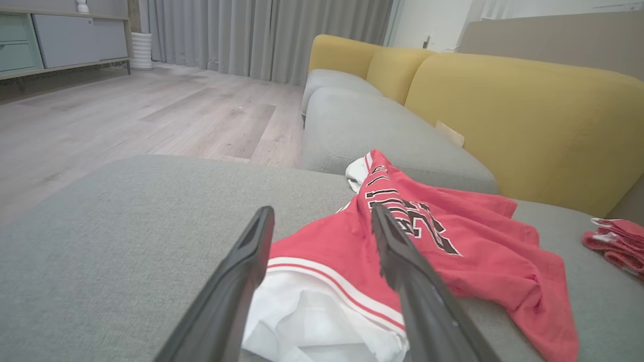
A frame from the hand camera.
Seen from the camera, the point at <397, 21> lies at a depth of 295.3cm.
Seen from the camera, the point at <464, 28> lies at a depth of 164.1cm.
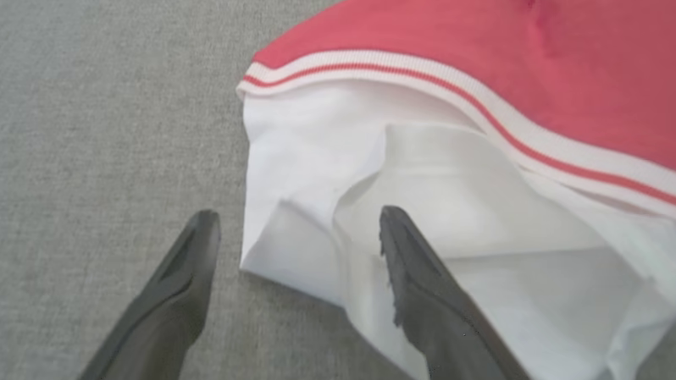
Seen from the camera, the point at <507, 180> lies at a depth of 12.2cm.
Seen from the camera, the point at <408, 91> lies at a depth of 13.2cm.
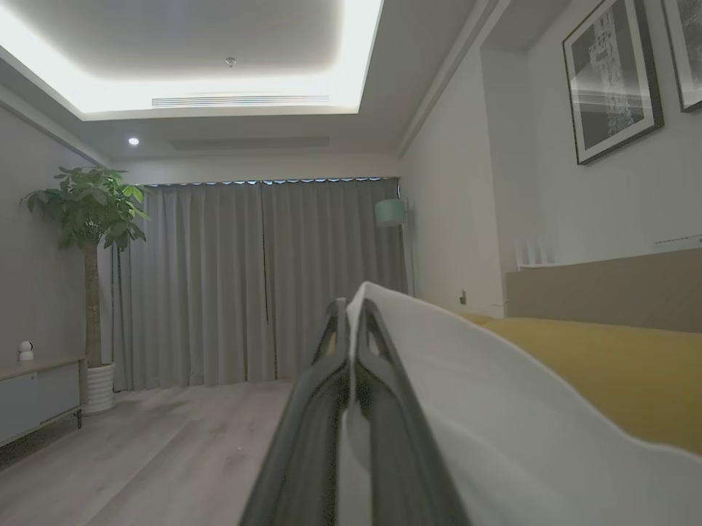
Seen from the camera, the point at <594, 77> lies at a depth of 152.9cm.
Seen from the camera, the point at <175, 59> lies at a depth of 253.3cm.
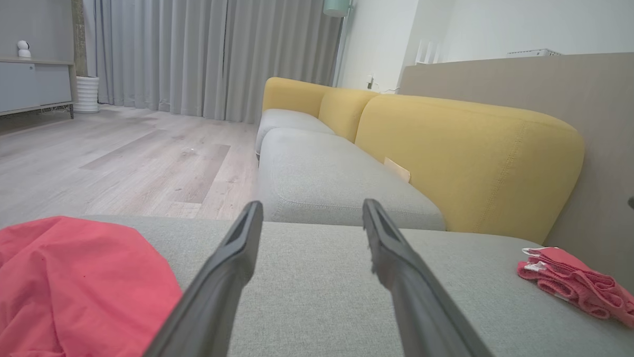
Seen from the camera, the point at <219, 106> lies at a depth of 350.1cm.
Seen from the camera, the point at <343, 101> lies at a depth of 203.7cm.
